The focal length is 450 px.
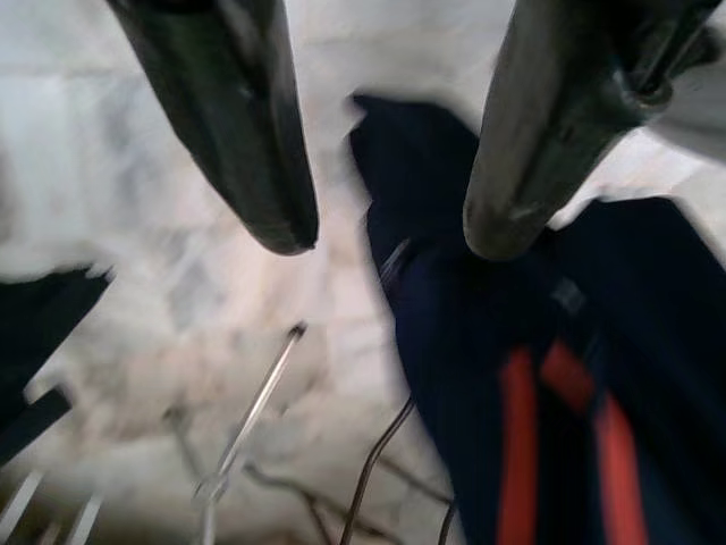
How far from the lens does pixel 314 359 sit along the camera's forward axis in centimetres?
109.4

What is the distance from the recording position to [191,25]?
0.062 m

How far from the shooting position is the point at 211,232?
87.6 cm

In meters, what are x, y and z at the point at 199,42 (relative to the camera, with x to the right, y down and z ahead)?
(-0.023, -0.034, 0.064)

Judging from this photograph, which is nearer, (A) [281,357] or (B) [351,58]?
(B) [351,58]

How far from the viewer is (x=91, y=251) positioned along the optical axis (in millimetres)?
882

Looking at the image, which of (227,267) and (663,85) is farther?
(227,267)

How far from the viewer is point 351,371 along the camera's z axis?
1131 millimetres

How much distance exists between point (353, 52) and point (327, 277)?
0.434m

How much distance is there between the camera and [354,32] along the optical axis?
0.693 meters

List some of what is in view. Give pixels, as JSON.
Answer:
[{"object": "garment", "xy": [543, 374]}]

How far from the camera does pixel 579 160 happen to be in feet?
0.223

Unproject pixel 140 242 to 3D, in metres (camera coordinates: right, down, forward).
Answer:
(-0.432, -0.074, 0.877)

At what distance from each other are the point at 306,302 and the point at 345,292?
0.288 feet

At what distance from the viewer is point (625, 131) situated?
69mm

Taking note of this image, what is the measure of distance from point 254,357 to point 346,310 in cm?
25.7

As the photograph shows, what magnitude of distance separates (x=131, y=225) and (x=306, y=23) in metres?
0.489

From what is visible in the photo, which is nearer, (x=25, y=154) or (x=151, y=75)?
(x=151, y=75)
